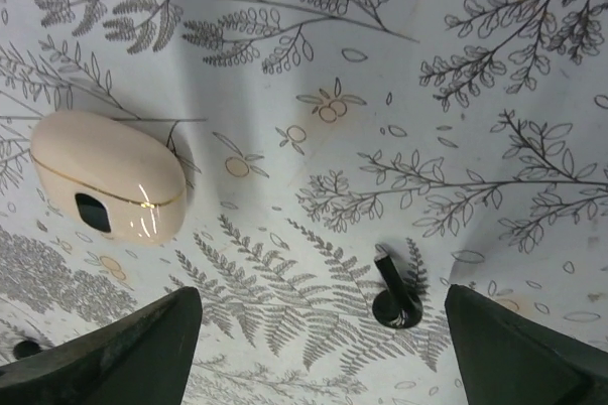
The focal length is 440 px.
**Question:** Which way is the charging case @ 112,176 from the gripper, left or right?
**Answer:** Left

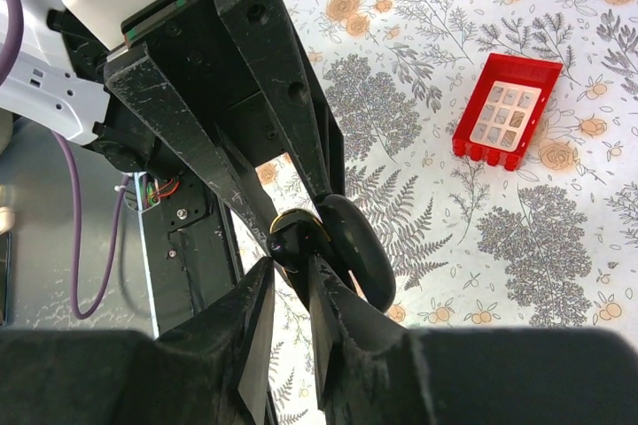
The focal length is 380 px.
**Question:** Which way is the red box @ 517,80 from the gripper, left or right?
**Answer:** Right

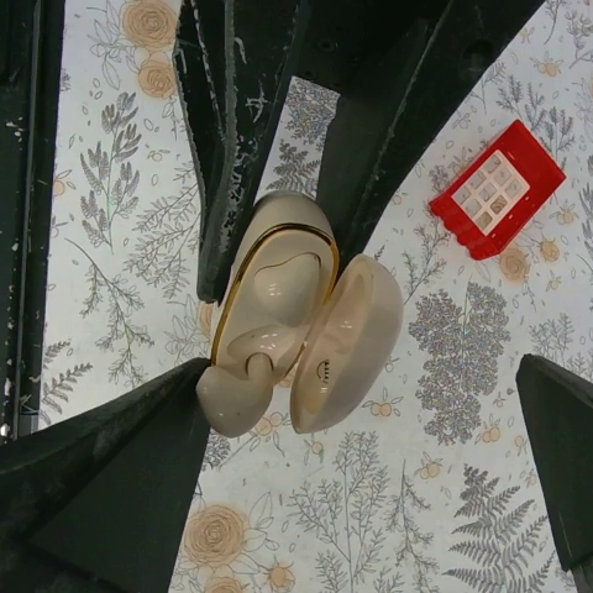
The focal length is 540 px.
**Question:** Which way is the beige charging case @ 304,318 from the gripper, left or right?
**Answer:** Left

